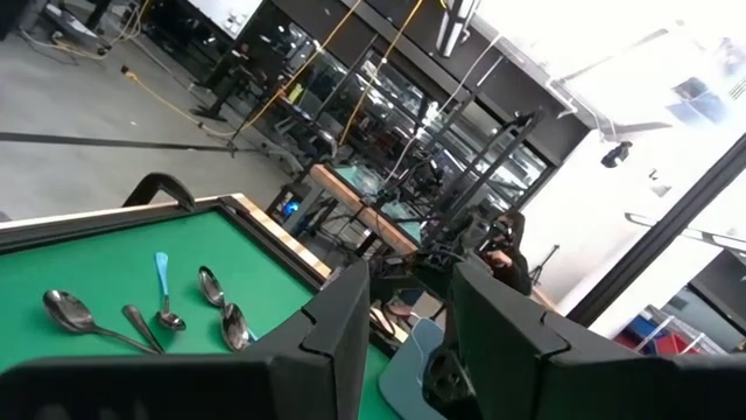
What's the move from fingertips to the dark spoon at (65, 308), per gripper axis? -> 0.314 m to the left, 0.156 m down and 0.213 m forward
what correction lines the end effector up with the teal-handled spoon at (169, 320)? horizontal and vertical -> 0.260 m to the left and 0.218 m down
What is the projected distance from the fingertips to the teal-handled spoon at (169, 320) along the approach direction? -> about 0.281 m
